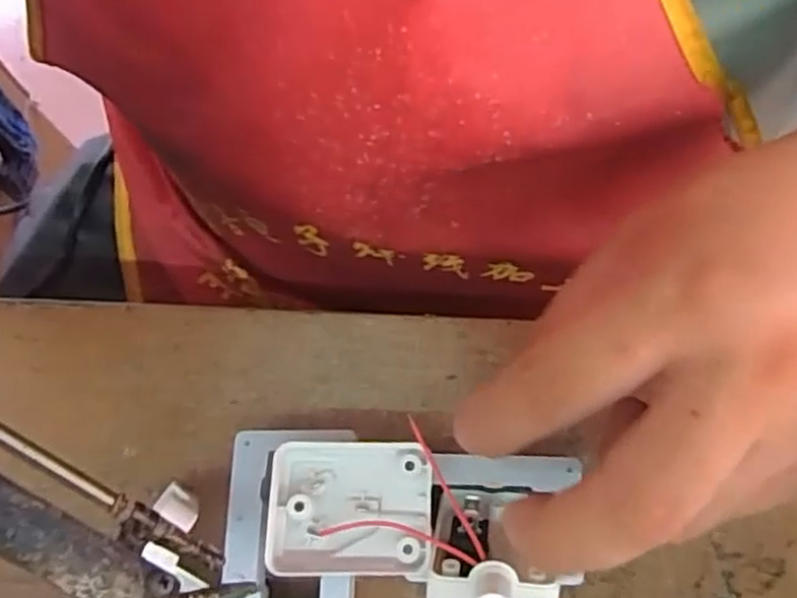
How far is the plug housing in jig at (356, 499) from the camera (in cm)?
21.6
